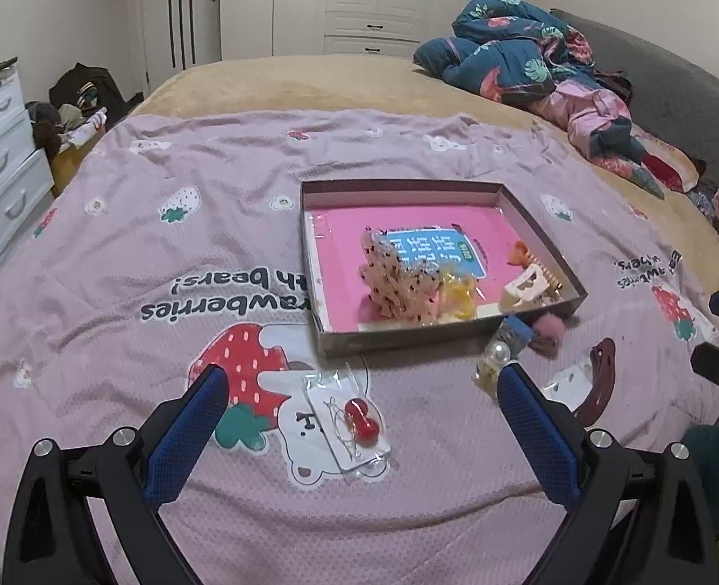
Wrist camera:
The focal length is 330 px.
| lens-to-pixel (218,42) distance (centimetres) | 212 |
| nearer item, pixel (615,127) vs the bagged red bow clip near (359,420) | bagged red bow clip near (359,420) |
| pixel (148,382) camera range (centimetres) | 23 |
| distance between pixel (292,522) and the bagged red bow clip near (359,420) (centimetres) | 9 |
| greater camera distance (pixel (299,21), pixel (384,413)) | pixel (299,21) |
